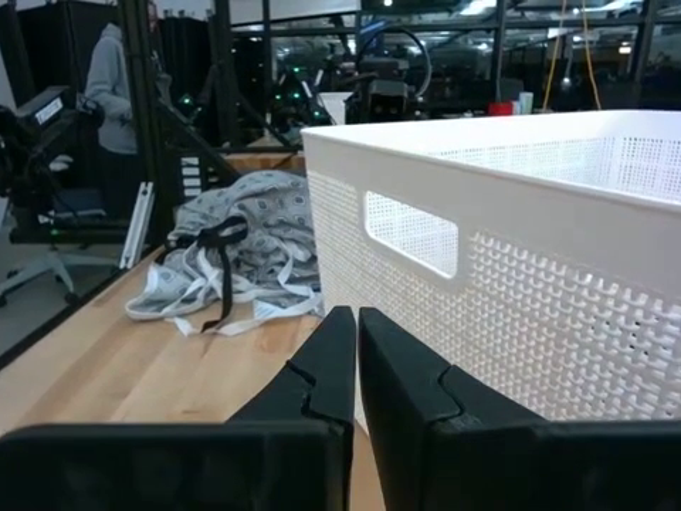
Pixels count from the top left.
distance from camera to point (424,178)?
197 millimeters
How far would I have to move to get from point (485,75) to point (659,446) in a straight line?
4949 millimeters
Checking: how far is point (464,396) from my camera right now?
65 millimeters
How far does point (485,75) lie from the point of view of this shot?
4468 millimeters
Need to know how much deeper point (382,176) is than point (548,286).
78 millimeters
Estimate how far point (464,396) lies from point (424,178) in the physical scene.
143 millimeters
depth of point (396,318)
253 millimeters
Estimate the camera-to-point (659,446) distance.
37 millimeters
